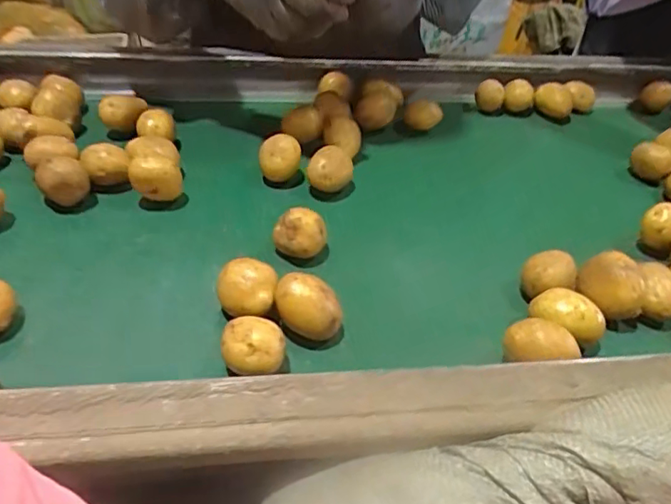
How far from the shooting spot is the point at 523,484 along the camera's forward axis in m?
0.304

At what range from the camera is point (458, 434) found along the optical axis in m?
0.336

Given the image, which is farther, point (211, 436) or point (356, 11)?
point (356, 11)

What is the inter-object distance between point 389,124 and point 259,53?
0.194 meters

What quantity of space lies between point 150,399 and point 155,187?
0.906 feet

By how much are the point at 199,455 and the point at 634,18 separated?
91.3cm

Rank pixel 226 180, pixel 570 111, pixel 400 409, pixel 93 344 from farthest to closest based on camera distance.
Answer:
1. pixel 570 111
2. pixel 226 180
3. pixel 93 344
4. pixel 400 409

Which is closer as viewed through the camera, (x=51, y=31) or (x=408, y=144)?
(x=408, y=144)

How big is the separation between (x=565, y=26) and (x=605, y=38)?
3.326 feet

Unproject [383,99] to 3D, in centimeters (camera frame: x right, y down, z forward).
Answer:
(6.2, -19.8, 72.8)

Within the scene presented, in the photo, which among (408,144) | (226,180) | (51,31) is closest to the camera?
(226,180)

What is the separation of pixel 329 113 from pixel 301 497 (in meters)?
0.479

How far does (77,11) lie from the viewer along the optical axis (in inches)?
99.44

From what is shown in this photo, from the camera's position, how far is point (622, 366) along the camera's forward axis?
1.225 ft

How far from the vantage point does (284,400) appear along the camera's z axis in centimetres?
33.6

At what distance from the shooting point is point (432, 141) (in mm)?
710

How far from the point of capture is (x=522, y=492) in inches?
11.83

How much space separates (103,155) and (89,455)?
34.2cm

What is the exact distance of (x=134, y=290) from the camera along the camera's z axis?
19.63 inches

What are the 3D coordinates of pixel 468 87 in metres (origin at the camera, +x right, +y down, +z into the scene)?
(0.195, -0.241, 0.824)

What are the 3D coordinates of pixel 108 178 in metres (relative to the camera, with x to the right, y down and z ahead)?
(-0.223, -0.072, 0.552)

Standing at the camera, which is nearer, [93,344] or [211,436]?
[211,436]

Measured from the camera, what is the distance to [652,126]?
0.838 metres
